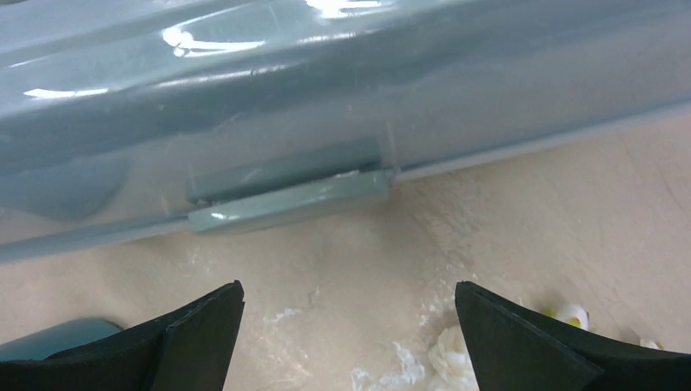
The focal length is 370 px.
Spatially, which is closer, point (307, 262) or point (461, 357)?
point (461, 357)

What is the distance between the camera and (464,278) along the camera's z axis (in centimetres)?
27.5

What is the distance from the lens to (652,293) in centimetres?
26.0

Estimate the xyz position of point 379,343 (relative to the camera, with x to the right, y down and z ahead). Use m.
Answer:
(0.026, 0.112, 0.278)

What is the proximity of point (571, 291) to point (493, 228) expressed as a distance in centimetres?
7.2

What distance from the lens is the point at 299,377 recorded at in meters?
0.282

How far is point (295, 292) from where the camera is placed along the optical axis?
0.947ft

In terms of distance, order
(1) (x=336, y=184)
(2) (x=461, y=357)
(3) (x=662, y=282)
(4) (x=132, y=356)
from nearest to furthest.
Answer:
(4) (x=132, y=356)
(1) (x=336, y=184)
(2) (x=461, y=357)
(3) (x=662, y=282)

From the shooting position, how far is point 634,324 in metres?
0.259

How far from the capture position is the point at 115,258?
30.7 centimetres

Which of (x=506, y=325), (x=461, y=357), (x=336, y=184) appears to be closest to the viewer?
(x=506, y=325)

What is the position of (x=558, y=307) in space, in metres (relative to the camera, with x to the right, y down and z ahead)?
(0.157, 0.082, 0.266)

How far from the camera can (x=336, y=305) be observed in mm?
284

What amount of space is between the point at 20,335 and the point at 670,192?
1.726ft

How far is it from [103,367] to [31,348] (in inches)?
9.56

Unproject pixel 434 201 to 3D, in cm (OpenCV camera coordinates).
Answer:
(6.9, 0.5, 28.3)

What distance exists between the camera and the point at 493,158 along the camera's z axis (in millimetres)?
267

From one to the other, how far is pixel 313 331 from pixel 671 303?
26.3cm

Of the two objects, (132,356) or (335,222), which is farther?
(335,222)

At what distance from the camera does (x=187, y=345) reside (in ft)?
0.315

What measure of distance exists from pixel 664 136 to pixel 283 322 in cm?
32.1
